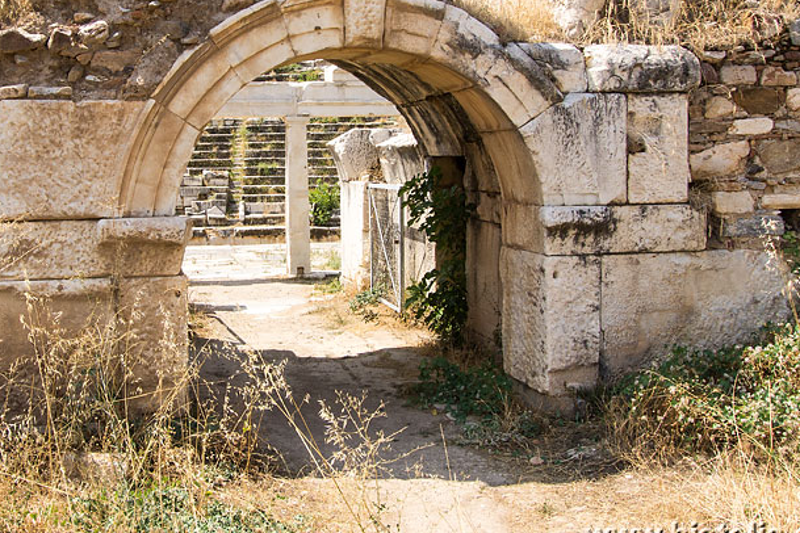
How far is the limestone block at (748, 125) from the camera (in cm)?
507.8
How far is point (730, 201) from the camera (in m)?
5.051
